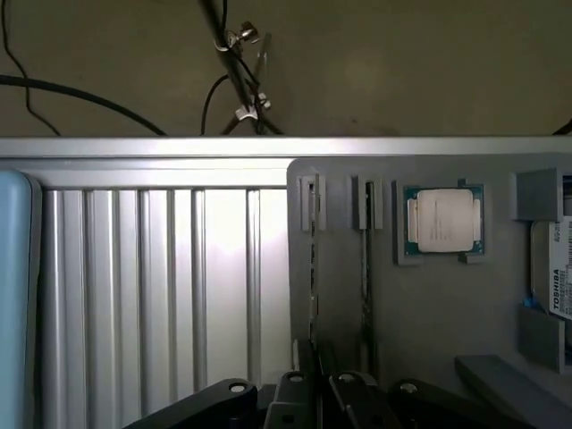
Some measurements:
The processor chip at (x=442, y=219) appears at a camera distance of 23 cm.
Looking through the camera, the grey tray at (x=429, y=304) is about 24 cm away.
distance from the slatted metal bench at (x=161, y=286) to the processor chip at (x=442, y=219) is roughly 20 cm
